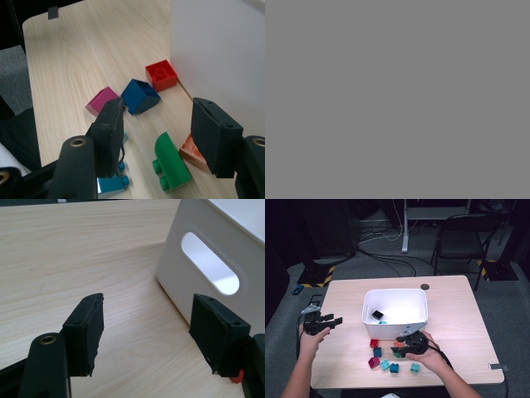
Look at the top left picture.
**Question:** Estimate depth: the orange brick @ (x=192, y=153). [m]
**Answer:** approx. 0.171 m

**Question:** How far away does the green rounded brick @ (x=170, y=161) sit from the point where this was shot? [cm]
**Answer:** approx. 15.9 cm

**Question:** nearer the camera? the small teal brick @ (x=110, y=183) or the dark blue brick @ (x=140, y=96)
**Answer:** the small teal brick

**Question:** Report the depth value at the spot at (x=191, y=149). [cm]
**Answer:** approx. 17.4 cm

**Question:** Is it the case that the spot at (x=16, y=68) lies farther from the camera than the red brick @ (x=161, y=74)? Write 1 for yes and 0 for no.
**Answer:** 1

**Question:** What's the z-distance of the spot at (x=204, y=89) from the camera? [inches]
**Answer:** approx. 6.9 in

